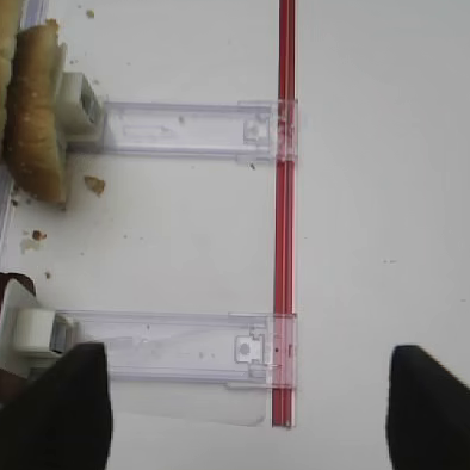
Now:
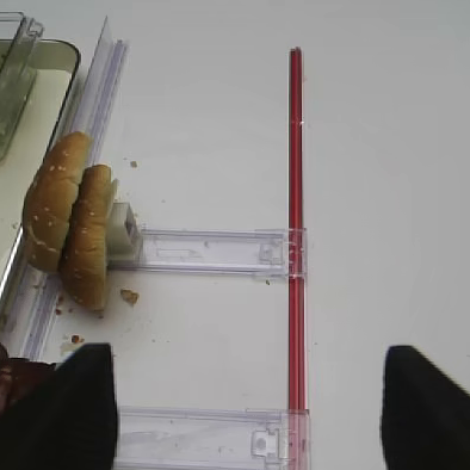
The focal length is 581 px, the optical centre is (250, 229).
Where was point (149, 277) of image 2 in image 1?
[117, 161]
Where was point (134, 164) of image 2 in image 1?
[90, 13]
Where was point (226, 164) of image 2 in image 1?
[203, 14]
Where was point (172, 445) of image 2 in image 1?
[149, 351]
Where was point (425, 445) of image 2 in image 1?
on the gripper
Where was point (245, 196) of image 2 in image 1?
[226, 58]
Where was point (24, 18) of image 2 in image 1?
out of view
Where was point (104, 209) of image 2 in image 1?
[50, 87]
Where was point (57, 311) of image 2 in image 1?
[14, 203]
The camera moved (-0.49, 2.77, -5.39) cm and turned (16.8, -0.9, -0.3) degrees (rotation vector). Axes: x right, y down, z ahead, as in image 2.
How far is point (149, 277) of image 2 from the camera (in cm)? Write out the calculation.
Match in image 1: (117, 161)
Lens distortion: small
Corrected for the turn = (117, 161) rotated by (-16.8, 0.9, 0.3) degrees = (125, 332)
Shift in y = 332 - 277 = 55 px
Pixels from centre = 332 - 229 = 103 px
Depth = (focal length * move down - pixels from centre * move ahead) / shift = (581 * 2.77 - 103 * (-5.39)) / 55 = (1609.37 - (-555.17)) / 55 = 2164.54 / 55 = 39.4 cm
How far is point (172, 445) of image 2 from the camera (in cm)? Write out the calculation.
Match in image 1: (149, 351)
Lens distortion: small
Corrected for the turn = (149, 351) rotated by (-16.8, 0.9, 0.3) degrees = (146, 545)
Shift in y = 545 - 445 = 100 px
Pixels from centre = 545 - 229 = 316 px
Depth = (focal length * move down - pixels from centre * move ahead) / shift = (581 * 2.77 - 316 * (-5.39)) / 100 = (1609.37 - (-1703.24)) / 100 = 3312.61 / 100 = 33.1 cm
